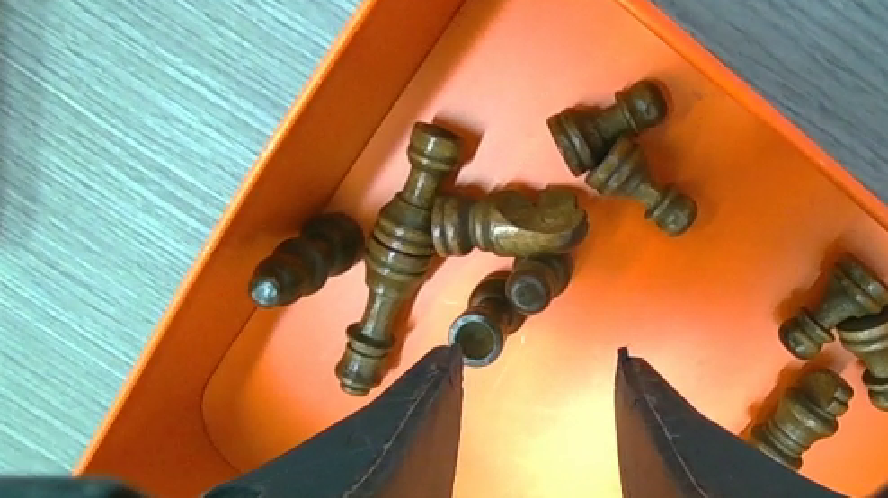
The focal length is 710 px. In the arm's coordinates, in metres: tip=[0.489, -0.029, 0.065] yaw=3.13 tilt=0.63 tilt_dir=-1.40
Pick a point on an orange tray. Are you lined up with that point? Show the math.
Orange tray: pixel (284, 213)
Spot straight below the gripper: (560, 306)
Error right in the image ~ -0.061 m
Error up in the image ~ 0.028 m
Image right, in the arm's axes = (cos(yaw), sin(yaw)) = (cos(3.13), sin(3.13)) = (-1.000, 0.012)
Image up, in the arm's axes = (-sin(yaw), cos(yaw)) = (-0.012, -1.000)
Move = error right * image right + error up * image up = -0.061 * (-1.000, 0.012) + 0.028 * (-0.012, -1.000) = (0.061, -0.029) m
Target = tip + move = (0.489, -0.029) + (0.061, -0.029) = (0.550, -0.058) m
Distance to move = sqrt(0.061**2 + (-0.029)**2) = 0.068 m
Lined up (within 0.02 m)? 0.068 >= 0.02, so no
